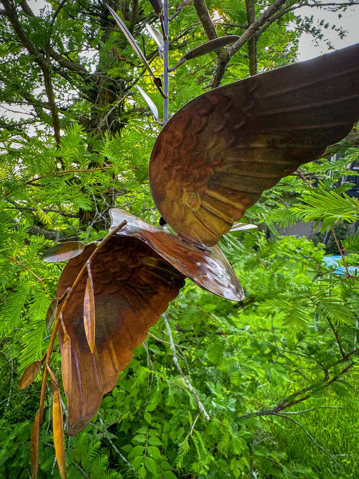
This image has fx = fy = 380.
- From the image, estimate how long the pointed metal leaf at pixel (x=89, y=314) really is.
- 0.060 metres
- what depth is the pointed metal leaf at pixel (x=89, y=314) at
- 0.303 metres
